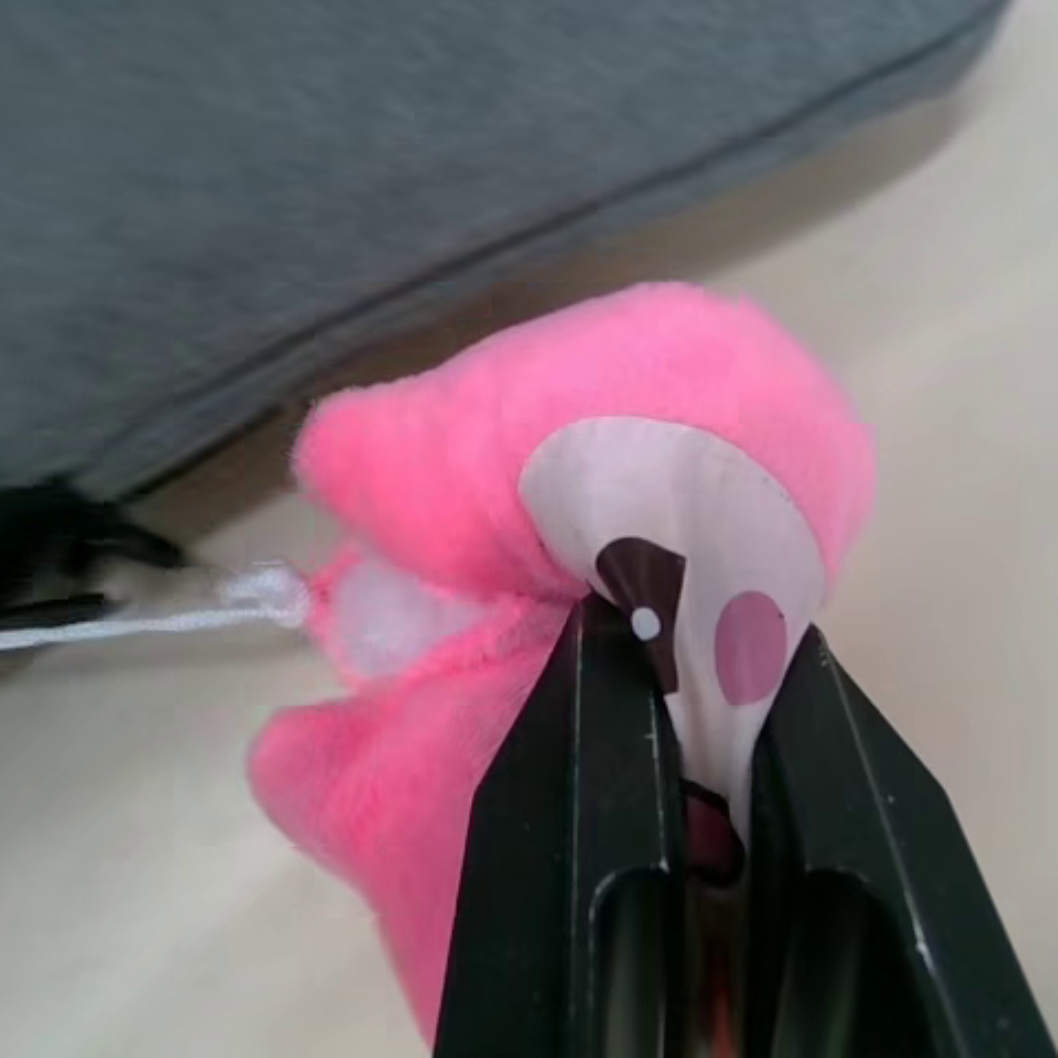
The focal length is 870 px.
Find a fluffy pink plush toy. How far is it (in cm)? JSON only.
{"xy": [638, 446], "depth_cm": 8.1}
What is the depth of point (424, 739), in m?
0.091
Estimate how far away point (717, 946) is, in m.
0.068
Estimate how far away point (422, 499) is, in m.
0.094
